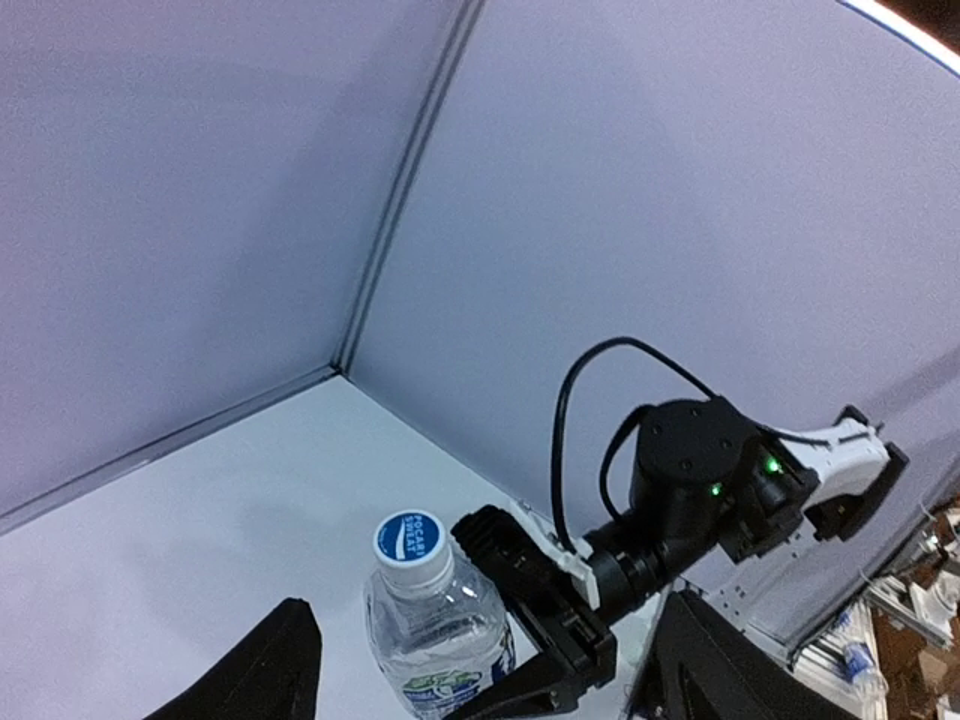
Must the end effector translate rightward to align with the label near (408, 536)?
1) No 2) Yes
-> 1) No
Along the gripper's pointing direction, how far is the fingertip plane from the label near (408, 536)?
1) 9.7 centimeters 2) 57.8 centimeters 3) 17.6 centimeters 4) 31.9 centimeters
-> 1) 9.7 centimeters
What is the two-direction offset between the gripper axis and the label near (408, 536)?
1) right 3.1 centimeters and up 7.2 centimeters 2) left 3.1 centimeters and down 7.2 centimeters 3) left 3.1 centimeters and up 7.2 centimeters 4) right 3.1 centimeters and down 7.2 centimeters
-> 2) left 3.1 centimeters and down 7.2 centimeters
